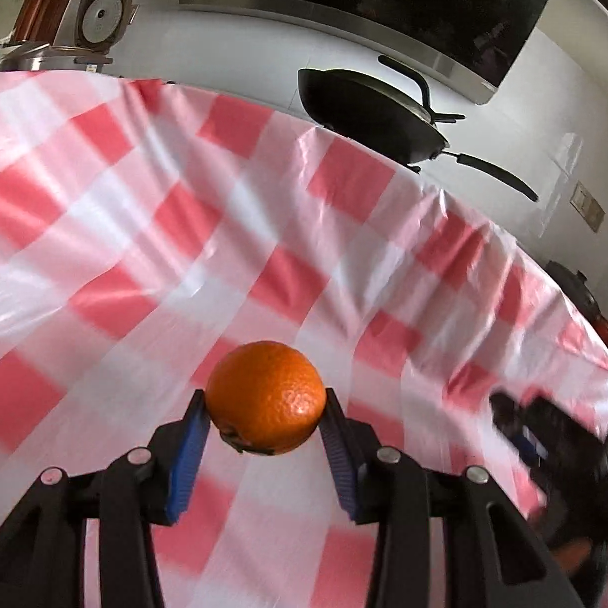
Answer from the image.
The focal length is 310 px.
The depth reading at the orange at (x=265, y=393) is 9.4 centimeters.
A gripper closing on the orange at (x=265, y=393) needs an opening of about 4.0 centimeters.
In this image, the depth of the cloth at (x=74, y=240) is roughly 17.9 centimeters.
